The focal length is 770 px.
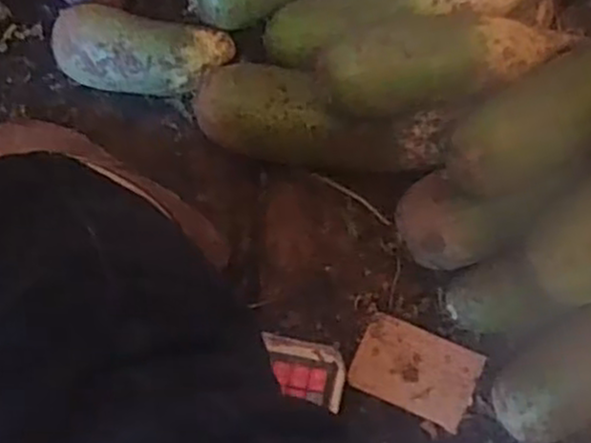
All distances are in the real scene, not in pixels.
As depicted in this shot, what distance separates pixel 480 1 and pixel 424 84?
80 mm

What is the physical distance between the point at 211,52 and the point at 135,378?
422mm

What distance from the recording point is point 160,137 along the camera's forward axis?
0.636 meters

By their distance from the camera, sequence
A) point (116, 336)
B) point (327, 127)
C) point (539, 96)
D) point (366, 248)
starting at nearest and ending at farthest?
point (116, 336) → point (539, 96) → point (327, 127) → point (366, 248)

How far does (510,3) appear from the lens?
1.715ft

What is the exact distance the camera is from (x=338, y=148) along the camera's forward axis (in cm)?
55.9

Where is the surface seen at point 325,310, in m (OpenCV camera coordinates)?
(0.024, 0.072, 0.616)

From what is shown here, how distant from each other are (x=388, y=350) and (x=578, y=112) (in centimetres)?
23.4

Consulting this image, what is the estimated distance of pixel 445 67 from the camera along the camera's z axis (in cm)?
48.7

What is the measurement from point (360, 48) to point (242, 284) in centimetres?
22.2

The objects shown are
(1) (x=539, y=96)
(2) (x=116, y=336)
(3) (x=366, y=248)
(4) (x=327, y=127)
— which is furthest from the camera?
(3) (x=366, y=248)

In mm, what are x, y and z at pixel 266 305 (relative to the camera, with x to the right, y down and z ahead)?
(-23, 68, 621)

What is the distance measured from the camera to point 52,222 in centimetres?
31.0

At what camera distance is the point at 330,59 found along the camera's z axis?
493mm

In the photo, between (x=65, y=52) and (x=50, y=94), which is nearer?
(x=65, y=52)

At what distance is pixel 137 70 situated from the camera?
1.946 feet

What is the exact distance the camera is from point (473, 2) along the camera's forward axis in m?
0.519

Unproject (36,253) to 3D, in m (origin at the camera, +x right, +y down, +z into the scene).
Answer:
(-0.095, 0.012, 0.278)

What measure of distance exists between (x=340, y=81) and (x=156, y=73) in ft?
0.564

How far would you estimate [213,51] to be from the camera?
595 mm

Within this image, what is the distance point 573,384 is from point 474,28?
0.807 ft

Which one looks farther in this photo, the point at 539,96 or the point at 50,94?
the point at 50,94

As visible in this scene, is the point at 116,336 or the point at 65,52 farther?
the point at 65,52
